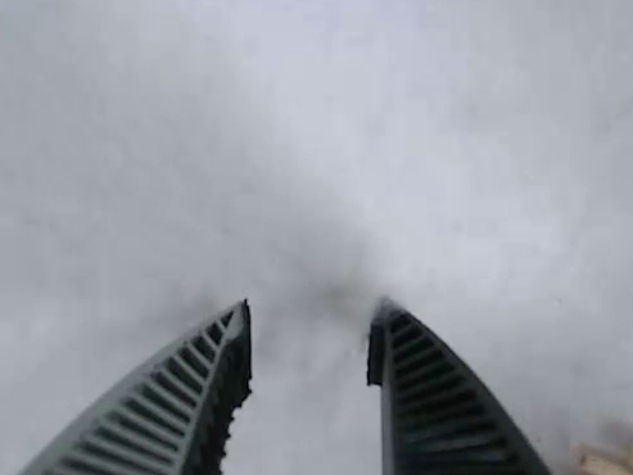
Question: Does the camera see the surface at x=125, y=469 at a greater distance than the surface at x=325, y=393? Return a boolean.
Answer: false

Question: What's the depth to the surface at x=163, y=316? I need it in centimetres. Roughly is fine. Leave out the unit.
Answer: 11

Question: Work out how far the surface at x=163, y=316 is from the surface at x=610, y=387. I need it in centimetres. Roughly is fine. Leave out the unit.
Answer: 9

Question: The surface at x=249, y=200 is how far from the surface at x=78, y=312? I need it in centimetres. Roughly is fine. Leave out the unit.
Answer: 4

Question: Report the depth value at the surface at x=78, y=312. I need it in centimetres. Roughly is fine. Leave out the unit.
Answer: 11

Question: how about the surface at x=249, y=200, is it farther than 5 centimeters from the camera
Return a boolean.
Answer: true

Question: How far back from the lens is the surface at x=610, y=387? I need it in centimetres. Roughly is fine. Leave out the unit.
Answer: 12

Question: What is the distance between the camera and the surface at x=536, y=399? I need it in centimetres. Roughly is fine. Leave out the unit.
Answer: 12

